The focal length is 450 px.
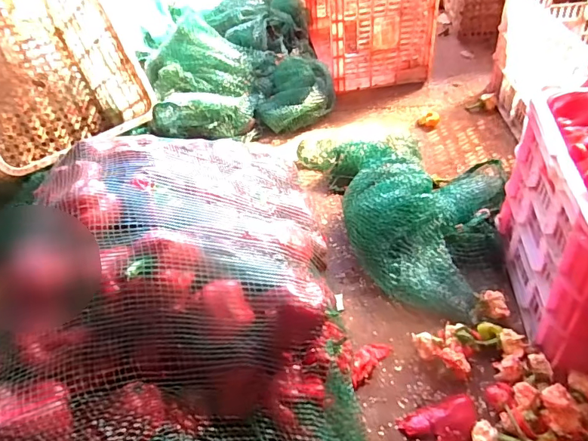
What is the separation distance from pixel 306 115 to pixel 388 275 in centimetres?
56.9

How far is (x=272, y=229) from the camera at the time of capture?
0.653m

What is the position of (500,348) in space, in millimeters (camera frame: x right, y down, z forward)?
(310, 190, 685)

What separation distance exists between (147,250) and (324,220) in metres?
0.442

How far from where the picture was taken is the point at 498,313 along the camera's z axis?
71.7cm

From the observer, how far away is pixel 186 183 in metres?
0.681

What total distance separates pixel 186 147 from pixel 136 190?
0.164 metres

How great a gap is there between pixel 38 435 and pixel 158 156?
400mm

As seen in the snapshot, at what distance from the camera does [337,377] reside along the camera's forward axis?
0.589m

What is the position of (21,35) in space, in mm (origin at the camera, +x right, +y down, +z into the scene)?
(-734, -499, 1187)

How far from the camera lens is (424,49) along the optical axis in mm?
1277

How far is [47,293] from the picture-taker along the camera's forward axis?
596mm

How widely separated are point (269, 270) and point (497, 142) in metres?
0.777

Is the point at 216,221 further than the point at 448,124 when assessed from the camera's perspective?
No

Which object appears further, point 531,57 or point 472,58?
point 472,58

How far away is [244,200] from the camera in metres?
0.705

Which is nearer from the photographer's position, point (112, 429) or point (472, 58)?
point (112, 429)

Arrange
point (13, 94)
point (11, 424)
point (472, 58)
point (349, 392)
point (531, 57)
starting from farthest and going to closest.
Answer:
point (472, 58) → point (13, 94) → point (531, 57) → point (349, 392) → point (11, 424)

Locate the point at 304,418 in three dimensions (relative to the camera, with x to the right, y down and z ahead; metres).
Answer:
(0.013, 0.234, 0.548)

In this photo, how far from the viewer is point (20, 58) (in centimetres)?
117.4

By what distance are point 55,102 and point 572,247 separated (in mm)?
1251

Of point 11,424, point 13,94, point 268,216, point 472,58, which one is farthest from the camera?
point 472,58

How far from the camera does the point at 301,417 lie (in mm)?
549
